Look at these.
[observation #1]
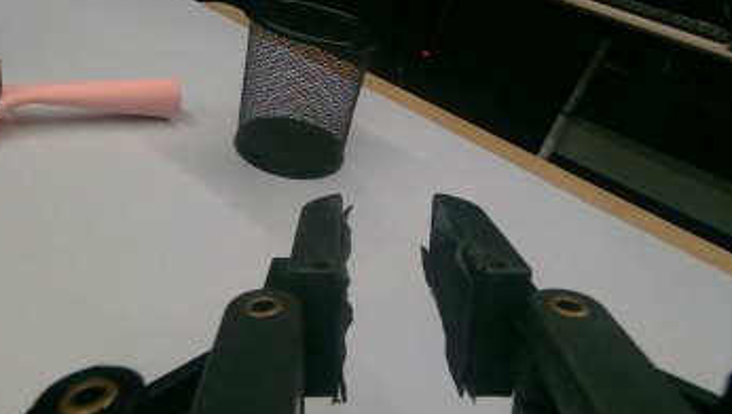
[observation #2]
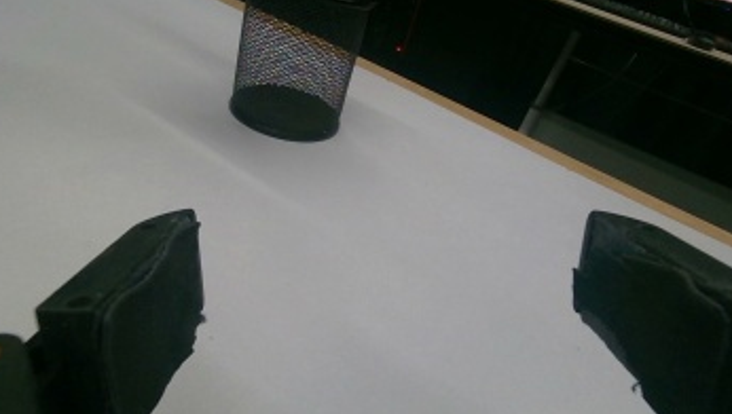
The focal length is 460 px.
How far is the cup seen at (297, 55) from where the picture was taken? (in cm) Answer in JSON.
{"estimate_cm": 28.6}
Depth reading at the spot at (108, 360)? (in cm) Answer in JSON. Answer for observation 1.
{"estimate_cm": 17.8}
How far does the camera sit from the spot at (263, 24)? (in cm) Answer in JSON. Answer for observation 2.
{"estimate_cm": 28.0}
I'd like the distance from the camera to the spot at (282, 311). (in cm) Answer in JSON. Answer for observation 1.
{"estimate_cm": 6.8}
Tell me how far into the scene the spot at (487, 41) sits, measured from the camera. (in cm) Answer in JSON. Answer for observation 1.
{"estimate_cm": 167.8}
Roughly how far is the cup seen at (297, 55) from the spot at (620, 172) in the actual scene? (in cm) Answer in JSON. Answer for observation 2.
{"estimate_cm": 159.7}
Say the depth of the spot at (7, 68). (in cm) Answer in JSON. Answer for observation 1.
{"estimate_cm": 33.6}
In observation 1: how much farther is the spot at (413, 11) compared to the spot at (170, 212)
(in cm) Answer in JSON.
{"estimate_cm": 156.3}
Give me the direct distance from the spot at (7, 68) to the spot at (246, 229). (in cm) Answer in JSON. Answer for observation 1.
{"estimate_cm": 24.7}
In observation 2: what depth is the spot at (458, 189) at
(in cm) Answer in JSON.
{"estimate_cm": 32.9}
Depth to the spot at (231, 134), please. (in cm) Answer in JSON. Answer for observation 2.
{"estimate_cm": 30.1}
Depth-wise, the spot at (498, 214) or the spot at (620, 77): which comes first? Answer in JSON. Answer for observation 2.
{"estimate": "spot at (498, 214)"}
